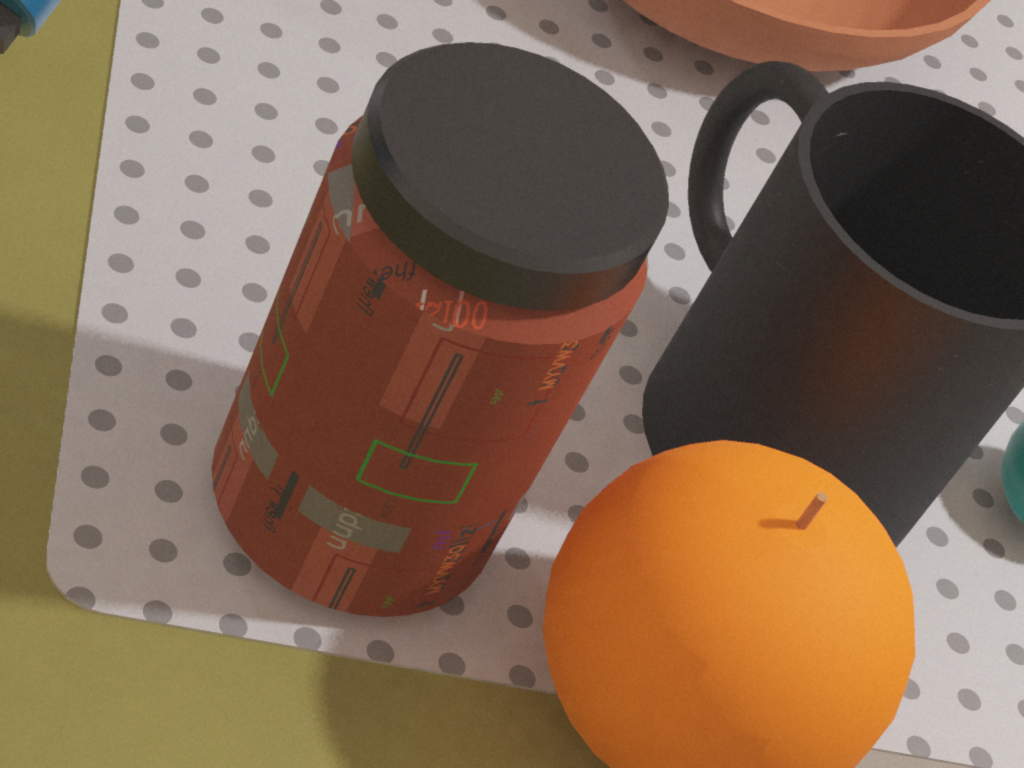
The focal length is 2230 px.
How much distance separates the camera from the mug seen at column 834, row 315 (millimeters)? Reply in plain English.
Maybe 516 mm.

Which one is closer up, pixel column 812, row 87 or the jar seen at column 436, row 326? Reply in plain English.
The nearer one is the jar seen at column 436, row 326.

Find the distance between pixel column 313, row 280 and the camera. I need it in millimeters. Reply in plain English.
The depth is 457 mm.

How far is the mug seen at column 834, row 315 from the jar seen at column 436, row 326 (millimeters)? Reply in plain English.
roughly 119 mm

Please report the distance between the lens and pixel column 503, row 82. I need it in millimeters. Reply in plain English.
Estimated at 459 mm.

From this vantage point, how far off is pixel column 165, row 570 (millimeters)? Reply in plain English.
About 504 mm.

